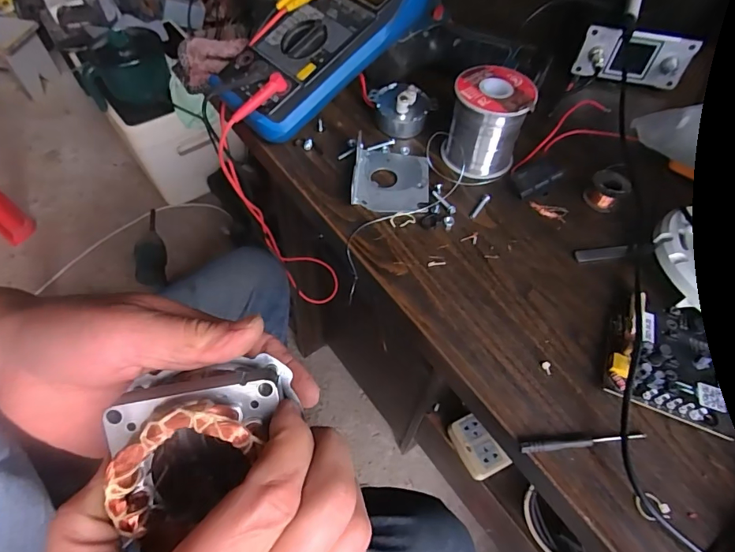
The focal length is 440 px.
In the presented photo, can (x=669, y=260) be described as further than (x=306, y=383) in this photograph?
Yes

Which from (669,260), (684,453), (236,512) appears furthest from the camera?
(669,260)

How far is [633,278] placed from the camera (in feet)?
1.055

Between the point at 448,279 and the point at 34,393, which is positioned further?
the point at 448,279

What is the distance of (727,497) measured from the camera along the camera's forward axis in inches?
9.66

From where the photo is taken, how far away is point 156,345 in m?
0.191

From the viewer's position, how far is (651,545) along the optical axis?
23.2cm

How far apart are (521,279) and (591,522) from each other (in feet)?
0.508

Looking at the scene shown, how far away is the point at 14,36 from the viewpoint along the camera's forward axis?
4.588ft

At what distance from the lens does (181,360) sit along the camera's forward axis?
0.636ft

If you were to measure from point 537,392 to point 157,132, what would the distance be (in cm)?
115.8

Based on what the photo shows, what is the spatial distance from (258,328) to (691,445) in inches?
10.25

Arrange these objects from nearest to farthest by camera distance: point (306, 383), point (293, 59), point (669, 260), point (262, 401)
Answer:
point (262, 401)
point (306, 383)
point (669, 260)
point (293, 59)

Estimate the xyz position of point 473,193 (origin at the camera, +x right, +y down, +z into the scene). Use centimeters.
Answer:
(8.8, -6.8, 36.5)

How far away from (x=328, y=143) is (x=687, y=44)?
34.8cm

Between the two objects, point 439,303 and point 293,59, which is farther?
point 293,59

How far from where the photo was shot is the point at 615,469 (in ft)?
0.826

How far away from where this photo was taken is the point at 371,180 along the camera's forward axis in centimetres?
36.9

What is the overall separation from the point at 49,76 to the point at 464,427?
1904 mm

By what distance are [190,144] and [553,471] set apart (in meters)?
1.167

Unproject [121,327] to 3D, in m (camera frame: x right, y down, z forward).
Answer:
(-0.104, 0.022, 0.187)

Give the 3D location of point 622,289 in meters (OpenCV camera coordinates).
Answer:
(0.183, 0.010, 0.316)

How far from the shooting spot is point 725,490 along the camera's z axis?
248 mm
